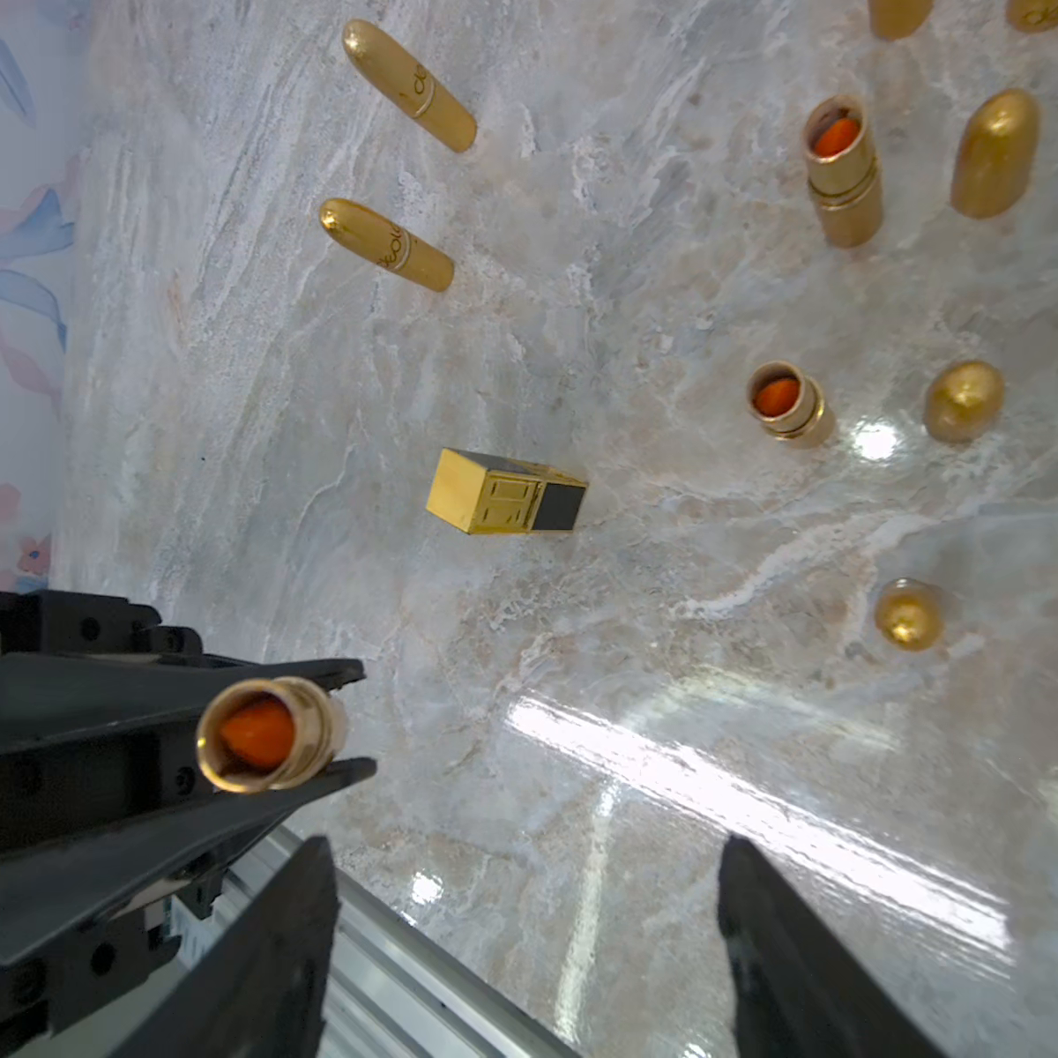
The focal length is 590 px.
Measured end to end, the bullet-shaped gold cap @ (x=998, y=145) is approximately 4 centimeters.
The real-world width of the bullet-shaped gold cap @ (x=998, y=145) is close to 2 centimeters.
